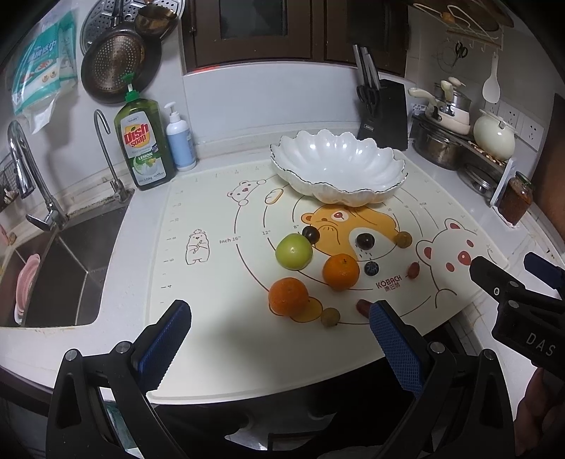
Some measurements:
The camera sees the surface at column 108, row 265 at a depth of 30.3 centimeters.
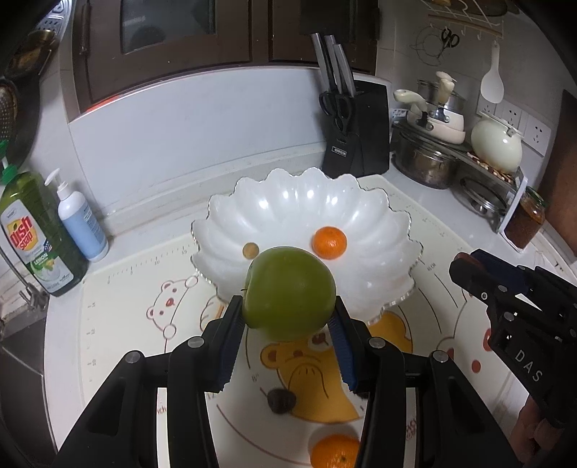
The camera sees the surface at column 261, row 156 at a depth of 44.7 centimeters.
